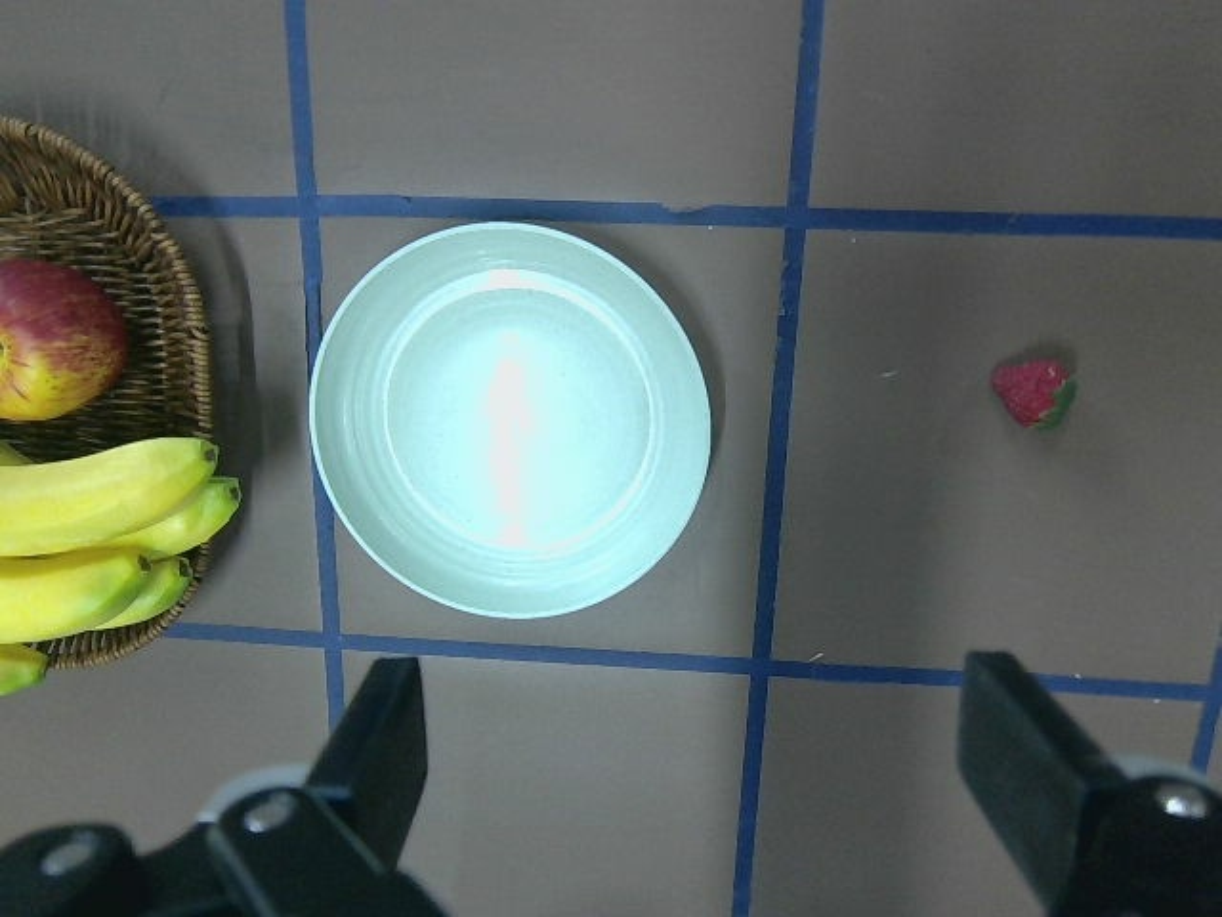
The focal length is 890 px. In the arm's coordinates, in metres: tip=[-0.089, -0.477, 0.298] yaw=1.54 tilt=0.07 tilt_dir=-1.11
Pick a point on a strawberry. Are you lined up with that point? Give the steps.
Strawberry: at (1037, 390)
Where the gripper would land: (697, 400)
Gap right in the picture ≈ 0.156 m
Gap up in the picture ≈ 0.005 m
Picture right, in the arm's axes = (cos(yaw), sin(yaw)) = (cos(1.54), sin(1.54)) = (0.031, 1.000)
Picture up, in the arm's axes = (-sin(yaw), cos(yaw)) = (-1.000, 0.031)
Move = gap right * picture right + gap up * picture up = 0.156 * (0.031, 1.000) + 0.005 * (-1.000, 0.031) = (0.000, 0.156) m
New position = tip + move = (-0.089, -0.477) + (0.000, 0.156) = (-0.089, -0.321) m
Distance to move = sqrt(0.000^2 + 0.156^2) = 0.156 m
Lined up (within 0.02 m)? 0.156 >= 0.02, so no
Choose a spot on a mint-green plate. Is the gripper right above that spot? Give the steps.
Mint-green plate: at (510, 400)
Where the gripper would land: (697, 400)
Gap right in the picture ≈ -0.094 m
Gap up in the picture ≈ -0.002 m
Picture right, in the arm's axes = (cos(yaw), sin(yaw)) = (cos(1.54), sin(1.54)) = (0.031, 1.000)
Picture up, in the arm's axes = (-sin(yaw), cos(yaw)) = (-1.000, 0.031)
Move = gap right * picture right + gap up * picture up = -0.094 * (0.031, 1.000) + (-0.002) * (-1.000, 0.031) = (-0.001, -0.094) m
New position = tip + move = (-0.089, -0.477) + (-0.001, -0.094) = (-0.090, -0.571) m
Distance to move = sqrt((-0.001)^2 + (-0.094)^2) = 0.094 m
Lined up (within 0.02 m)? 0.094 >= 0.02, so no
